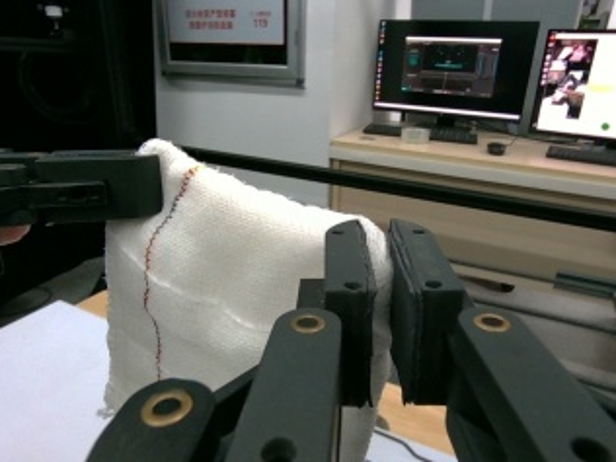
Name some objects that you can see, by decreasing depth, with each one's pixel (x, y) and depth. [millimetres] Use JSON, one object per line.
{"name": "computer monitor", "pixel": [445, 71], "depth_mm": 1676}
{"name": "black keyboard", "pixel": [457, 135], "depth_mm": 1614}
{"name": "black computer mouse", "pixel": [498, 149], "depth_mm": 1410}

